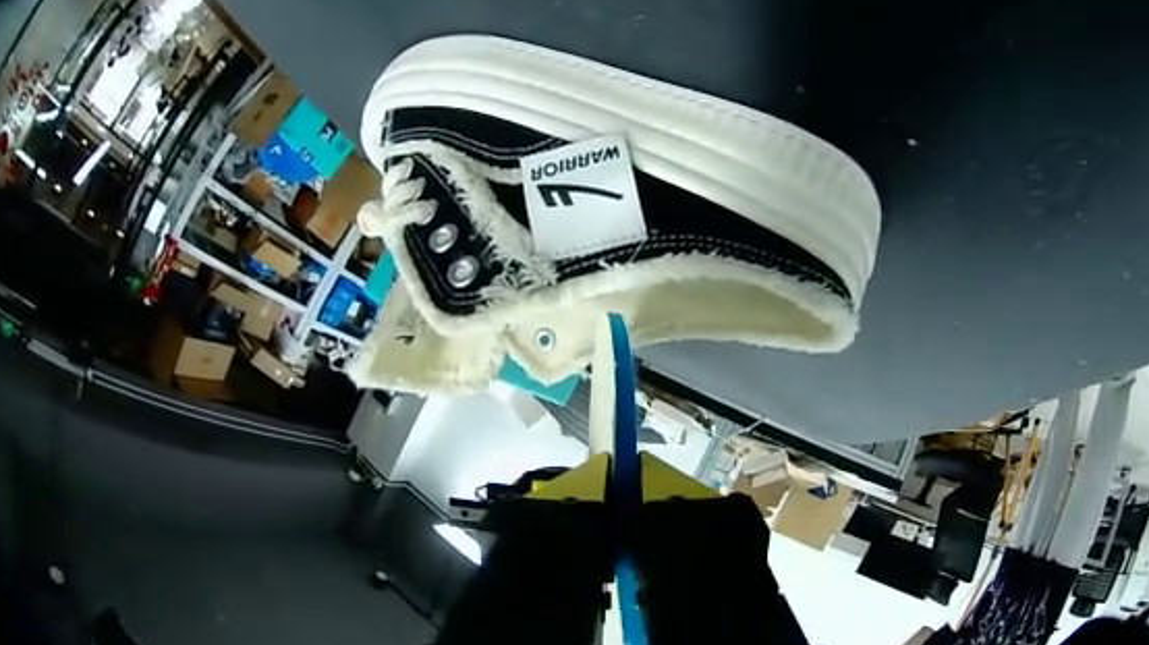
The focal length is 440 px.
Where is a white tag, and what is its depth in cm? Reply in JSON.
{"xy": [581, 202], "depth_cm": 12.2}
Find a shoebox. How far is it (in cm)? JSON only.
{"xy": [272, 100], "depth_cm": 99.7}
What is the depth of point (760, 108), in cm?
12.4
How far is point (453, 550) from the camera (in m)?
2.910
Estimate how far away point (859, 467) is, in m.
1.117
